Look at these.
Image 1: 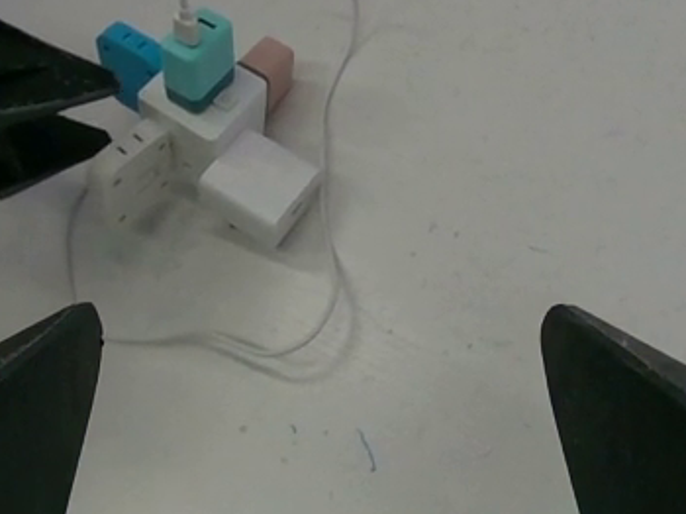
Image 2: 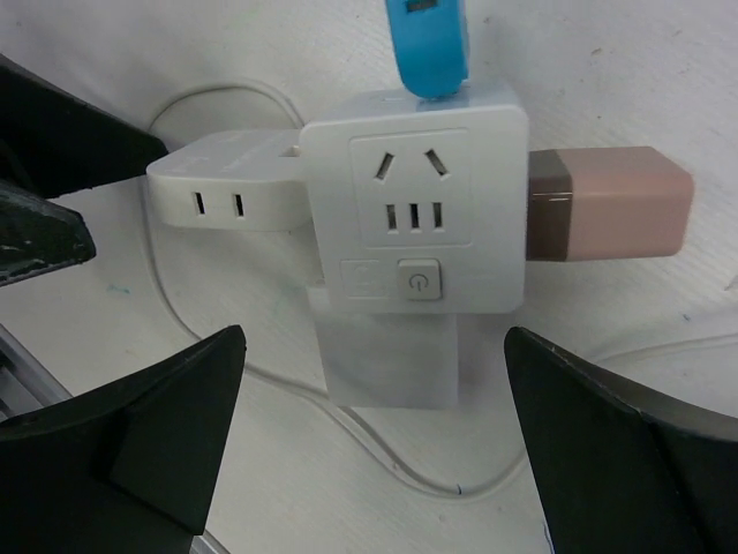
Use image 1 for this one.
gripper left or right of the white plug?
Right
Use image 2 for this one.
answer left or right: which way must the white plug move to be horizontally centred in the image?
Right
